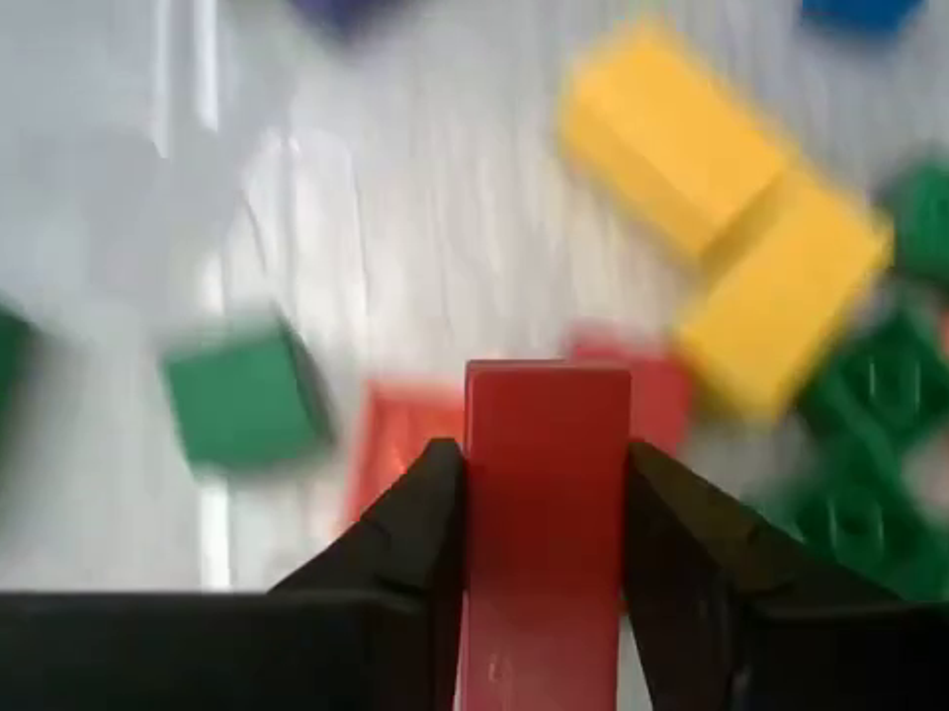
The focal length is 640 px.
Find the green block seen at <250, 413> in the image. Is the red block seen at <548, 407> to the right or left of it?
right

Is a gripper opening of 6 centimeters too small to fit around the green block seen at <250, 413>? Yes or no?
no

To get the green block seen at <250, 413> over to the red block seen at <548, 407>, would it have to move closer to the camera or farther from the camera?
closer

